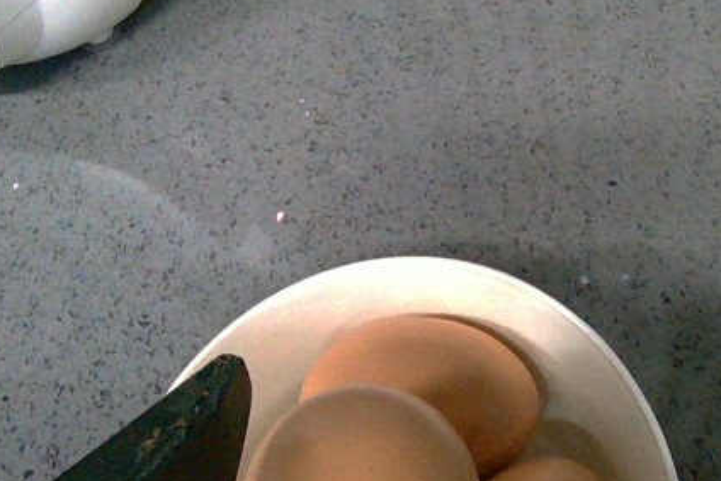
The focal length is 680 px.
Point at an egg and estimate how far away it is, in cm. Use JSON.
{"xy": [444, 361], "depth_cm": 15.4}
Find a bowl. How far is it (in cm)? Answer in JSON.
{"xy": [599, 422], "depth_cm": 14.7}
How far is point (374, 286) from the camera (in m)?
0.164
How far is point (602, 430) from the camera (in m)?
0.146
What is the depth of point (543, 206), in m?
0.216
